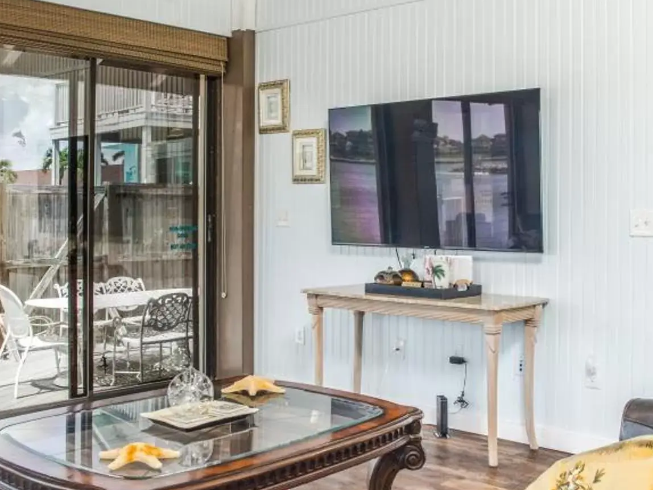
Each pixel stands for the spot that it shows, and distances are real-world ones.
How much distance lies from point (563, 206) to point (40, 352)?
10.5 ft

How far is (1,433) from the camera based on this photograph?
8.67 feet

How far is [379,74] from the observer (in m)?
5.10

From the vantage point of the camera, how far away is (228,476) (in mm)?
2264

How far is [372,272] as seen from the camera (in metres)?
5.19

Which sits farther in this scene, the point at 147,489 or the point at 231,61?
the point at 231,61

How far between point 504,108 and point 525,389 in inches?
56.5

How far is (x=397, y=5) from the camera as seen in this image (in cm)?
501

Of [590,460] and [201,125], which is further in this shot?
[201,125]

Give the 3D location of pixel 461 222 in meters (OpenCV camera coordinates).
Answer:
(0.73, -0.12, 4.59)

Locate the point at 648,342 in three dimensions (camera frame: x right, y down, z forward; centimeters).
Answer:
(154, 47, 406)

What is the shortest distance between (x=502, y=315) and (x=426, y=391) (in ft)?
3.49

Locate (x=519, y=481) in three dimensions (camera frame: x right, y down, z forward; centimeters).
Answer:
(86, 105, 382)

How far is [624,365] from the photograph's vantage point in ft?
13.6

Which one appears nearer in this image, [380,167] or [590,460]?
[590,460]

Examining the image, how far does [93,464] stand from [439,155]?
2.86 meters

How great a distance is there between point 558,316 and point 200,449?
247 centimetres

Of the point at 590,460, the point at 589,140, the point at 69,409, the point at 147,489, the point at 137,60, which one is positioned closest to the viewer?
the point at 590,460

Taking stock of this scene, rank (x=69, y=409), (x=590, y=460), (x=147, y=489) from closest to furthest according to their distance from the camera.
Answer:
(x=590, y=460) → (x=147, y=489) → (x=69, y=409)

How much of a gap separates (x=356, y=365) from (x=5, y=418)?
6.44 ft

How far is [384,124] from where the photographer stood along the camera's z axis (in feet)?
16.1

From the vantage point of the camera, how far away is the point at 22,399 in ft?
16.8

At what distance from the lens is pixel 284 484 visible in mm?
2393
